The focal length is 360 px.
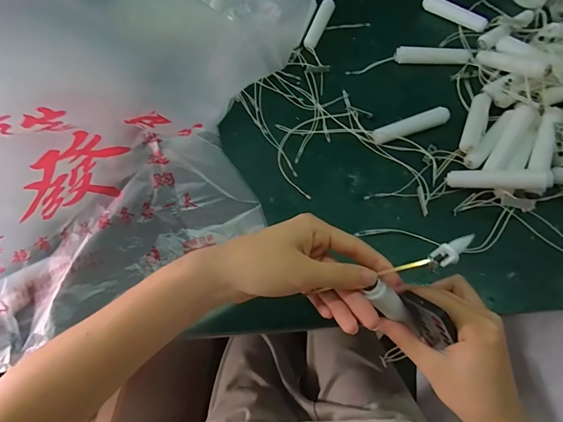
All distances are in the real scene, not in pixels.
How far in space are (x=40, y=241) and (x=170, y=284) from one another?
18.4cm

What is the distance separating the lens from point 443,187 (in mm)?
381

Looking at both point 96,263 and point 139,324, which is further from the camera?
point 96,263

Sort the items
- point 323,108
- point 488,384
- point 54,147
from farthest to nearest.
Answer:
point 323,108, point 54,147, point 488,384

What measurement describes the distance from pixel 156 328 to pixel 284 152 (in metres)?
0.238

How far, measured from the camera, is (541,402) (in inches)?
23.23

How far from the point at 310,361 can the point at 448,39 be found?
0.535 metres

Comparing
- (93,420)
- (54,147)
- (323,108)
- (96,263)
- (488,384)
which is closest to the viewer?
(488,384)

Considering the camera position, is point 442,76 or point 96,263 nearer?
point 96,263

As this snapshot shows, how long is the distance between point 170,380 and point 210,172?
0.455 metres

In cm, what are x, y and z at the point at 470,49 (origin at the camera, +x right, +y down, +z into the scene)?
(24.3, -20.7, 46.2)

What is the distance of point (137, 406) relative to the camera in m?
0.623

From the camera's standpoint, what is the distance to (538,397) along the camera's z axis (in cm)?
60.1

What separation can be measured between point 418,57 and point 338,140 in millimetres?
162

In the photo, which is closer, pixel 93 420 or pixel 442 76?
pixel 442 76

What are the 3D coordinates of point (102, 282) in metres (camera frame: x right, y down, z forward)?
(-0.171, 0.068, 0.344)

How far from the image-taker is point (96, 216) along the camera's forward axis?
352 millimetres

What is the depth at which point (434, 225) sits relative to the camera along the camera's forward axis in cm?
36.5

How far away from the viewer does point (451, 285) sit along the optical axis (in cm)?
30.3

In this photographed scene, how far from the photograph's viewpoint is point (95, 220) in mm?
351

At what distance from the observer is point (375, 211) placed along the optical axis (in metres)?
0.378

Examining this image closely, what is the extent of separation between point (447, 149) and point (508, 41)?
173mm

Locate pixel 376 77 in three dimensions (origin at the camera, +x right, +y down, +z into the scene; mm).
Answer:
(121, -171, 460)
